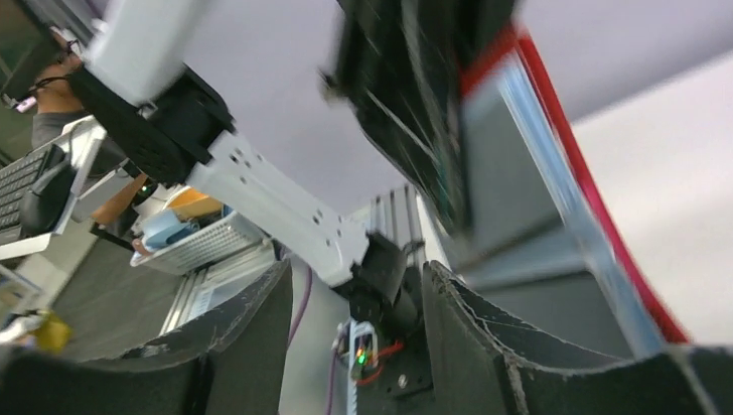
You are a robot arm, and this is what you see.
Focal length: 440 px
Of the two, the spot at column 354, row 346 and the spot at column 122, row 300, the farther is the spot at column 122, row 300.
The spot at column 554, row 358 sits 2.7 inches from the camera.
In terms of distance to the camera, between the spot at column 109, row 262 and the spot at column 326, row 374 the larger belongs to the spot at column 109, row 262.
